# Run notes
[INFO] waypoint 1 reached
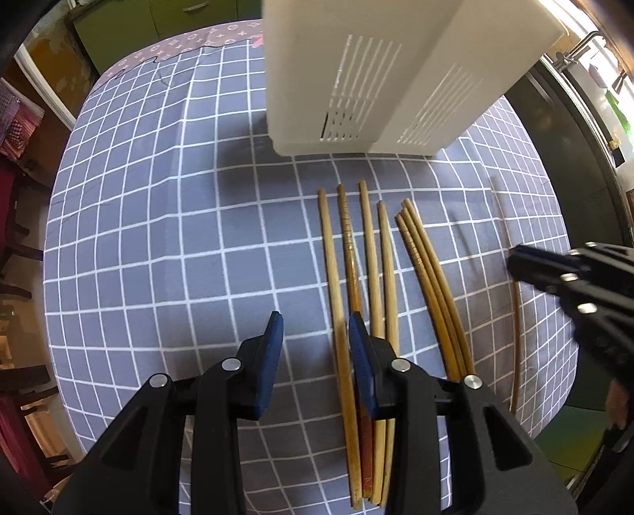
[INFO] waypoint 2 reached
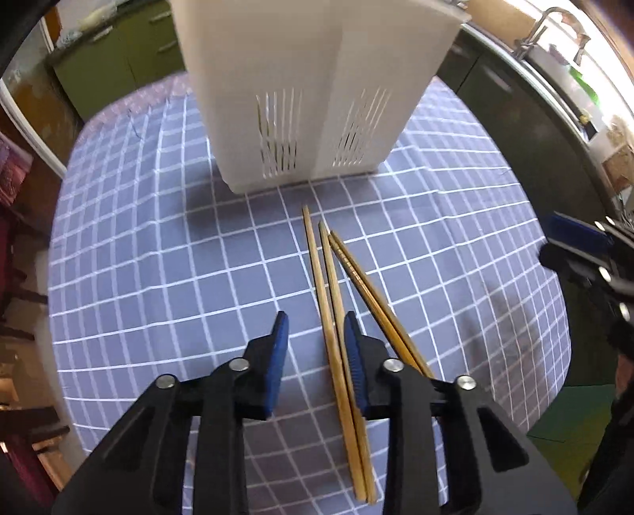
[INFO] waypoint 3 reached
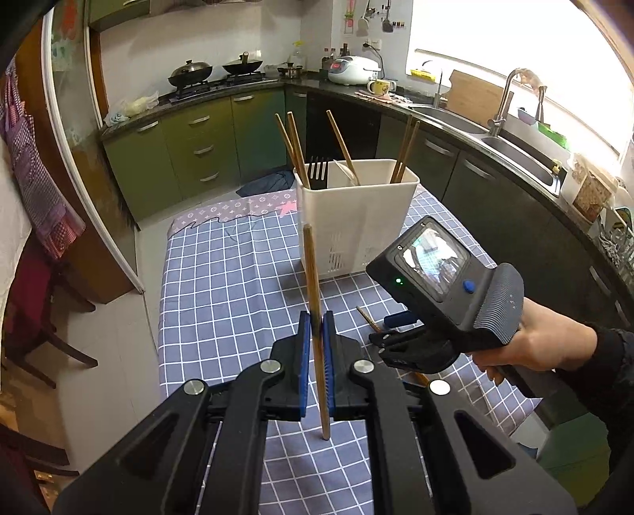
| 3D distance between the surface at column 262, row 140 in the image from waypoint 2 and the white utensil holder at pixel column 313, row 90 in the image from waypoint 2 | 45 mm |
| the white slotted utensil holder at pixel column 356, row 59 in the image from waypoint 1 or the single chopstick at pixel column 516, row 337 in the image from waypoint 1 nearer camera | the white slotted utensil holder |
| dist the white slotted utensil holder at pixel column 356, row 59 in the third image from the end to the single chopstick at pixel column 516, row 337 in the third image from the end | 244 mm |
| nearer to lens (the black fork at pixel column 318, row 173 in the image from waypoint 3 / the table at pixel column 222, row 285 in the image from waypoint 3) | the black fork |
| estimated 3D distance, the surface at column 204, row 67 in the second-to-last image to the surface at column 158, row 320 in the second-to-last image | 165 mm |
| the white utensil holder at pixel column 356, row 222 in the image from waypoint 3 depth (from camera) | 280 mm |
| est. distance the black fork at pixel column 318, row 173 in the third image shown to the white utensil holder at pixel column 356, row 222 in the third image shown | 74 mm |
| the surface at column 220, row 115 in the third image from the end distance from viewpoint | 157 mm |
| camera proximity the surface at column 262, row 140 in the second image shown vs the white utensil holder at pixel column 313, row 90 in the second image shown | the white utensil holder at pixel column 313, row 90 in the second image shown |
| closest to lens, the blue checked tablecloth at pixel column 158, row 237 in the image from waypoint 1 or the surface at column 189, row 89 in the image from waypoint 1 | the blue checked tablecloth at pixel column 158, row 237 in the image from waypoint 1 |
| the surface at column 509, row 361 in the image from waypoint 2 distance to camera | 171 mm |
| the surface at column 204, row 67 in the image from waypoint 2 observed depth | 73 mm |
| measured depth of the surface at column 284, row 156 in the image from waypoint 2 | 155 mm |
